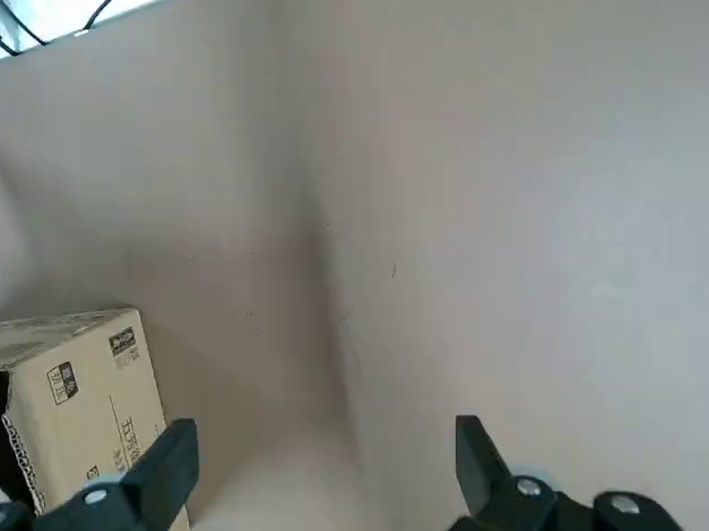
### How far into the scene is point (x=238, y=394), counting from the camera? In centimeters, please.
58.7 cm

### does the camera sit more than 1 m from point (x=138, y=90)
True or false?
false

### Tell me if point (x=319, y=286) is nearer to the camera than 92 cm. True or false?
true

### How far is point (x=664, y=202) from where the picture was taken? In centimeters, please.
49.0 cm

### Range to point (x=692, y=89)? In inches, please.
18.4 in

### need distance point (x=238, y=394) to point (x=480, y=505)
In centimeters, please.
52.5 cm

